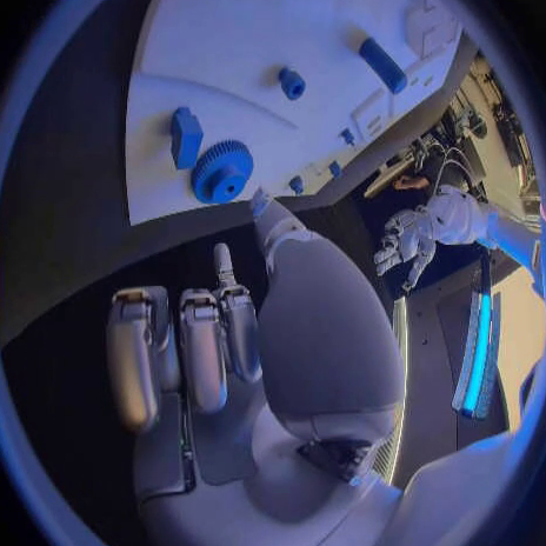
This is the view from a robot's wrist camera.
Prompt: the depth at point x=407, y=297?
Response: 217.4 centimeters

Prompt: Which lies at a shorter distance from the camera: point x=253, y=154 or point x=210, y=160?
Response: point x=210, y=160

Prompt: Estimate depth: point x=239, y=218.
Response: 27.0 centimeters

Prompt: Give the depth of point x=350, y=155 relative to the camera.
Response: 27.6 centimeters

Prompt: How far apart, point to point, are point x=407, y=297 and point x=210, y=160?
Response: 319.4 centimeters

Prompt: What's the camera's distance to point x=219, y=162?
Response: 10.9 centimeters

